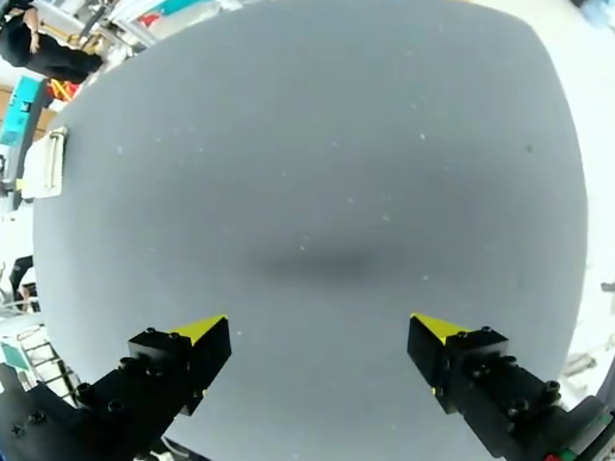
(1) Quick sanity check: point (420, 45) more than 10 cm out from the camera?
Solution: yes
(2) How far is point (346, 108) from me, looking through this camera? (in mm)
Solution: roughly 217 mm
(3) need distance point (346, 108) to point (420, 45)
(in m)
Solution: roughly 0.121 m
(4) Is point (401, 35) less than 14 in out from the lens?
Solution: yes
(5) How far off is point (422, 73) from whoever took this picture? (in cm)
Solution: roughly 19.9 cm
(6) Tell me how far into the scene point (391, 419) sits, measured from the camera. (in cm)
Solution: roughly 20.5 cm
